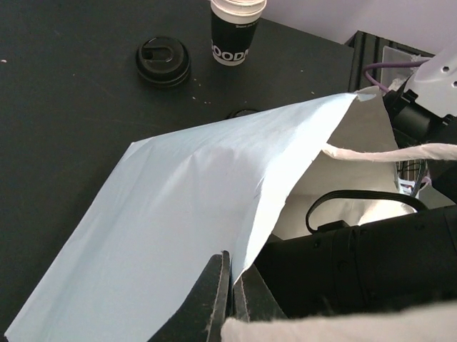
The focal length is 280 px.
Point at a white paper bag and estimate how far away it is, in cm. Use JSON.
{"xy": [191, 194], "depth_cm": 15.5}
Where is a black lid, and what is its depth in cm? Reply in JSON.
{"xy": [162, 57], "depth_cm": 43.5}
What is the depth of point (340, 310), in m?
0.121
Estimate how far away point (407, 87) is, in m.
0.315
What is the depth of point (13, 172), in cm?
36.8
